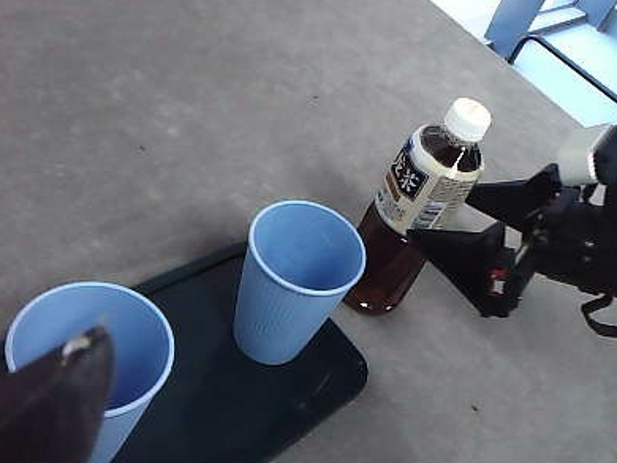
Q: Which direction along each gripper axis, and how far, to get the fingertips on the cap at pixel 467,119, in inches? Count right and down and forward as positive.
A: (2.4, 3.0, 15.7)
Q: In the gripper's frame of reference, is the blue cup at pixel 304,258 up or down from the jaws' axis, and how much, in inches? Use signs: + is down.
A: 7.3
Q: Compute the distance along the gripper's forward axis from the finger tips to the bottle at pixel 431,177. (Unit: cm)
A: 39.6
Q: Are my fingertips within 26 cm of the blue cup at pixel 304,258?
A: no
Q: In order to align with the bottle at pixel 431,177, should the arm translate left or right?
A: right
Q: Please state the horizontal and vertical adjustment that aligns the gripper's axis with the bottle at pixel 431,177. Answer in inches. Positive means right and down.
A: (1.4, 4.8)
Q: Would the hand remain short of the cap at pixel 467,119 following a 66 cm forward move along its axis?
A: no
